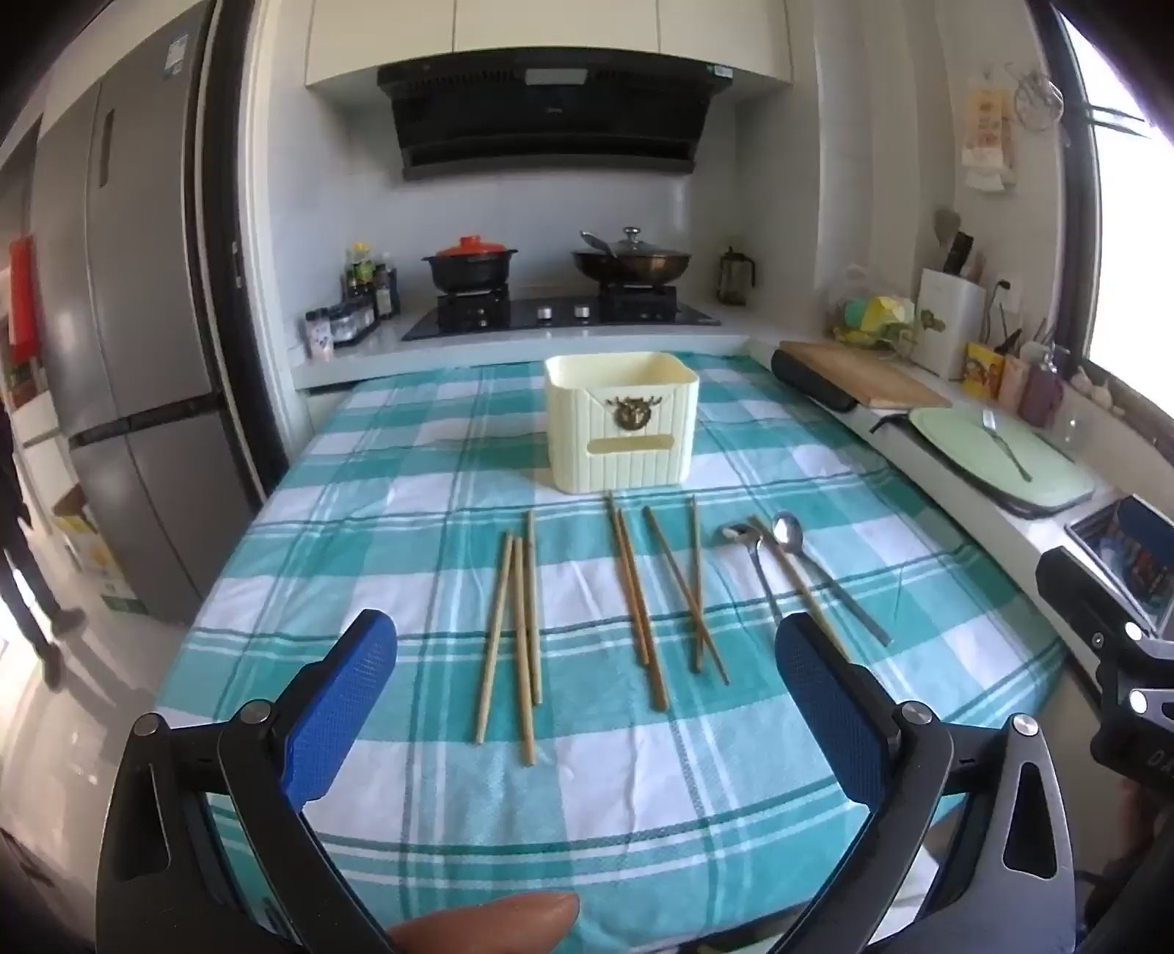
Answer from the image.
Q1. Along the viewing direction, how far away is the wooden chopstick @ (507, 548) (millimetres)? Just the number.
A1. 425

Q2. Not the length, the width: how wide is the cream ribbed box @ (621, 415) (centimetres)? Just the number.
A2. 15.9

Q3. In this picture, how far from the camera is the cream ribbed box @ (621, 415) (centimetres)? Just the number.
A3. 46.3

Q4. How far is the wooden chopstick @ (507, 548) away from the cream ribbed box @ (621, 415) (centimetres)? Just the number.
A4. 17.7

